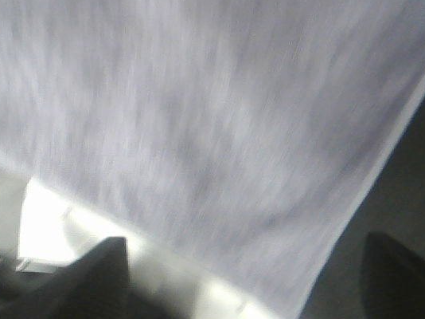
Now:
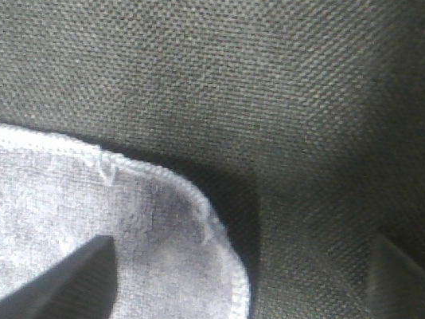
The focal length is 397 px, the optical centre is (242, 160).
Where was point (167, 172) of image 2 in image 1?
out of view
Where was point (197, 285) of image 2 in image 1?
out of view
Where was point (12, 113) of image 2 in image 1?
out of view
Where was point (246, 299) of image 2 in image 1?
out of view
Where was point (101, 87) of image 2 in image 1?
out of view
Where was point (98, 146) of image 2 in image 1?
out of view
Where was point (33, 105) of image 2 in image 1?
out of view
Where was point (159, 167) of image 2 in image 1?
out of view
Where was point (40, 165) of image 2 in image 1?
out of view
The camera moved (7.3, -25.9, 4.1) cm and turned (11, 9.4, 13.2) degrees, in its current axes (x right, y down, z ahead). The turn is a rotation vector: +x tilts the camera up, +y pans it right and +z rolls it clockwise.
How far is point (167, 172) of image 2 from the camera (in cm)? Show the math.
In image 1: out of view, so can't triangulate
Depth ≈ 12.4 cm
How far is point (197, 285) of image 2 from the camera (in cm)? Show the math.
In image 1: out of view, so can't triangulate
Depth ≈ 13.2 cm
